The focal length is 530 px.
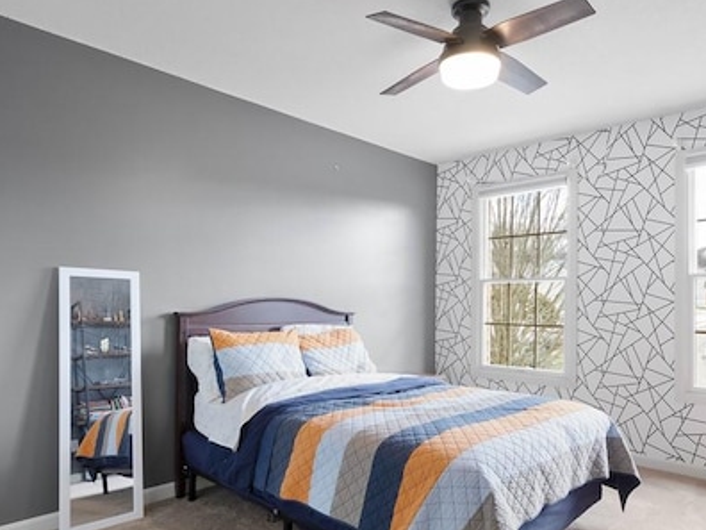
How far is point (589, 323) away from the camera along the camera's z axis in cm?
403

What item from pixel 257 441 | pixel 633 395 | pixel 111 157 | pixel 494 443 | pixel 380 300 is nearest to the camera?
pixel 494 443

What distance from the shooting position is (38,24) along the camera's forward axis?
9.26ft

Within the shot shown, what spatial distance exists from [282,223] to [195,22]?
1.51 meters

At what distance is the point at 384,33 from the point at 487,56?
64 cm

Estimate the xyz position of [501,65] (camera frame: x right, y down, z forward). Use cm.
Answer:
(69, -91, 244)

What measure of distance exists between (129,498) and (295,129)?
2678 millimetres

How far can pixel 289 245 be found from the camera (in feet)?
13.0

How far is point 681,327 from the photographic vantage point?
3532 mm

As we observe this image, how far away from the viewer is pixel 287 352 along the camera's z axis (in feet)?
10.7

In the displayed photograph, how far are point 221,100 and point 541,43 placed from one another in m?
2.02

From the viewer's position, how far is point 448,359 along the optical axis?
4.97m

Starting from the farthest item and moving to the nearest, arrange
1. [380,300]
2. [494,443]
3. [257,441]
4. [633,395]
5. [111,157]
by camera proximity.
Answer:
[380,300], [633,395], [111,157], [257,441], [494,443]

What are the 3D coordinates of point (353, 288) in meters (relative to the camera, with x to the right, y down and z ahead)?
(0.02, 0.20, 4.39)

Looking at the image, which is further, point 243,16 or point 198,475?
point 198,475

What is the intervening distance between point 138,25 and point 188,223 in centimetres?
112

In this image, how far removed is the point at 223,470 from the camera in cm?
278

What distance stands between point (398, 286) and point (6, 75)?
3.15 metres

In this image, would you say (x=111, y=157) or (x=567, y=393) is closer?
(x=111, y=157)

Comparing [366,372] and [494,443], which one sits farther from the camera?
[366,372]

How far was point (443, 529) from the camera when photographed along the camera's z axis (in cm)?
174

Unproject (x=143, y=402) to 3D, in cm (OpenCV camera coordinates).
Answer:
(-124, 82, 313)

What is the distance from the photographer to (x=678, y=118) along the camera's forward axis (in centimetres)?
366
